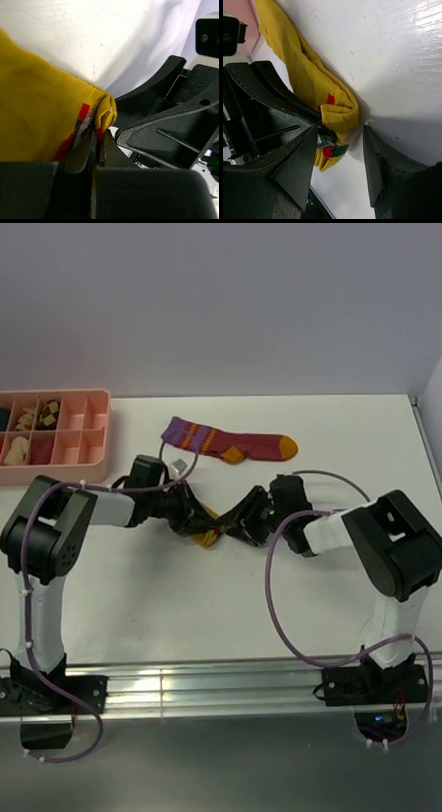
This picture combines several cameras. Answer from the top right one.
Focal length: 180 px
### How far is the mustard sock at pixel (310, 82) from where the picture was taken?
0.181 meters

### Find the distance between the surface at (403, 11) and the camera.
0.078 meters

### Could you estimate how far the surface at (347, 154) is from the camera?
0.201 meters

